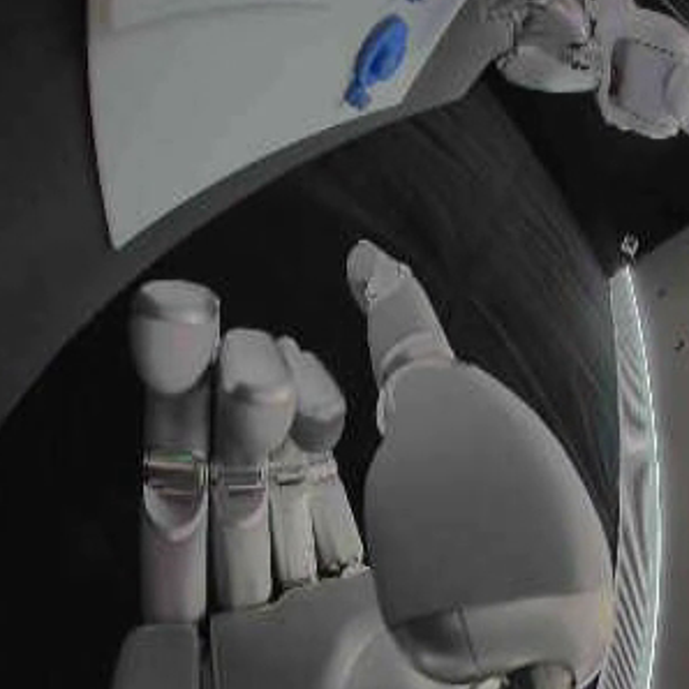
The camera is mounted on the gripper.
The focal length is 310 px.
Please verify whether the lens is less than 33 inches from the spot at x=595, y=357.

No.

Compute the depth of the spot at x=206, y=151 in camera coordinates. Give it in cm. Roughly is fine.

19 centimeters.

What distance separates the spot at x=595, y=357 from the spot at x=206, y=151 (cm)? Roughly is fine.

203 centimeters.

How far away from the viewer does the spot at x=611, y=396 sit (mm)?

1420 millimeters.

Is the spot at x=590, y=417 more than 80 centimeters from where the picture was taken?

Yes.

